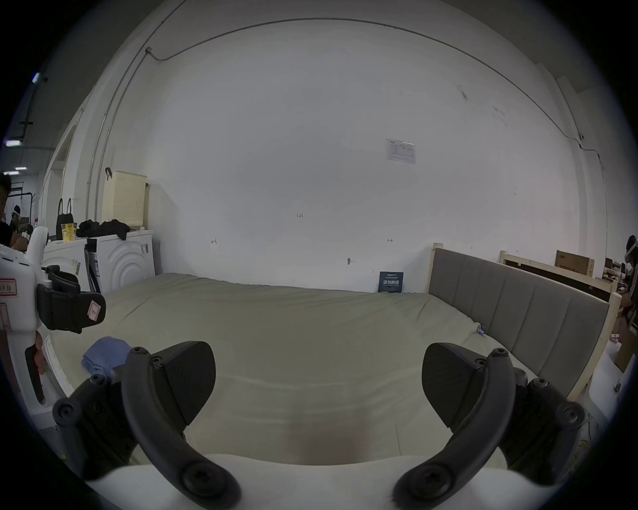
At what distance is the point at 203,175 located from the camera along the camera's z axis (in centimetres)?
119.2

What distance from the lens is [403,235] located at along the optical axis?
1199 mm

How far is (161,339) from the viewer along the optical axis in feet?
1.540

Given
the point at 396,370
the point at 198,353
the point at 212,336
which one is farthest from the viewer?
the point at 212,336

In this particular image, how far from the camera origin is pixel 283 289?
1134mm

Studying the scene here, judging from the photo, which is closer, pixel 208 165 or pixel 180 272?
pixel 208 165

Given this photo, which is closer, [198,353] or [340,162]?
[198,353]

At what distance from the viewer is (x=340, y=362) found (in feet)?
1.678

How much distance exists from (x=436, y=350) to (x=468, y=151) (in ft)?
5.778

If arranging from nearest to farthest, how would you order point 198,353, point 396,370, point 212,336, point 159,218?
1. point 198,353
2. point 396,370
3. point 212,336
4. point 159,218

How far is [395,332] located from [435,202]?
98.6 centimetres

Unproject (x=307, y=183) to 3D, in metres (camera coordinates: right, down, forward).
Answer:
(-0.074, -0.473, 1.177)

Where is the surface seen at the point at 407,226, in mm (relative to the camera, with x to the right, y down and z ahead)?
(599, -194, 1189)

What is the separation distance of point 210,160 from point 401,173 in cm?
140.4

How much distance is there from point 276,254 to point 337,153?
79.2cm

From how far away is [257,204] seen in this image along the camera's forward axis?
3.972 feet

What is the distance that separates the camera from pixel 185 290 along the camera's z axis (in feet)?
3.039

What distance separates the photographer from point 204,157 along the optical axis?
117.0 cm

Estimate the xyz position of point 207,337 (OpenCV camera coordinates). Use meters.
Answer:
(-0.397, 0.291, 0.558)

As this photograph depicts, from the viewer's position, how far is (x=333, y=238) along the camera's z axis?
1.225 m

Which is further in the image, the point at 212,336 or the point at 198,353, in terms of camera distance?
the point at 212,336

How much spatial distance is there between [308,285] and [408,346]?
815 mm

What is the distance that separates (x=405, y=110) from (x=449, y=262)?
114.1 cm
